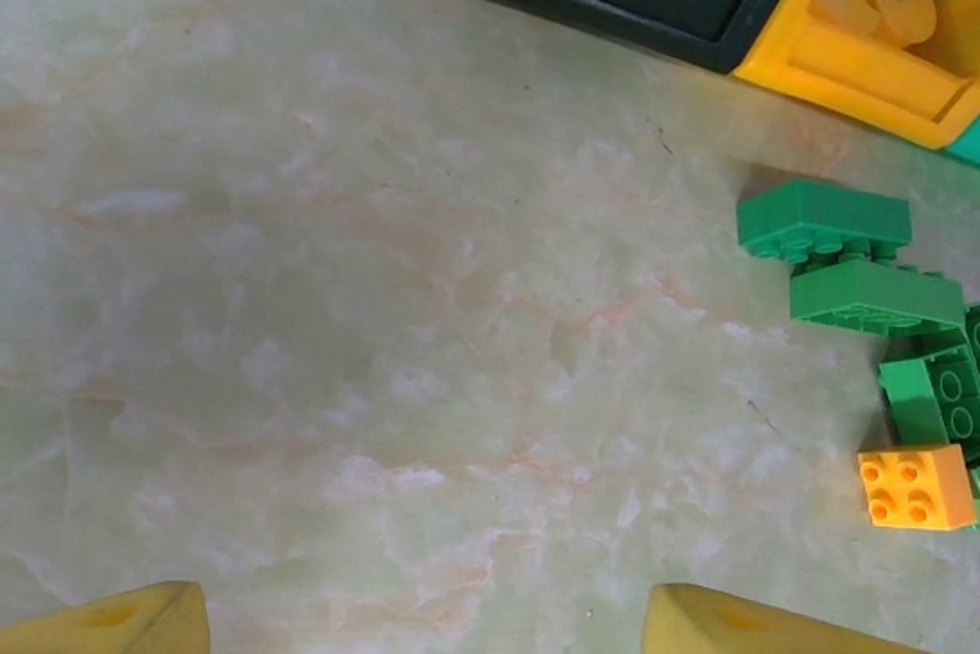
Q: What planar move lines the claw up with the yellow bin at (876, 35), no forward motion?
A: Adjust 19 cm to the right and 5 cm up.
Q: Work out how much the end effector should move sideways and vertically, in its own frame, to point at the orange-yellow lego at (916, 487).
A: The alignment correction needed for the orange-yellow lego at (916, 487) in the gripper's own frame is 20 cm to the right and 11 cm down.
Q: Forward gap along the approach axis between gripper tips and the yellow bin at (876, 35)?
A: Approx. 27 cm.
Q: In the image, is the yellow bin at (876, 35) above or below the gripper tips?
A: In the image, the yellow bin at (876, 35) is above the gripper tips.
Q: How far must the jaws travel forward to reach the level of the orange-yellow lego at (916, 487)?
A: 15 cm more.
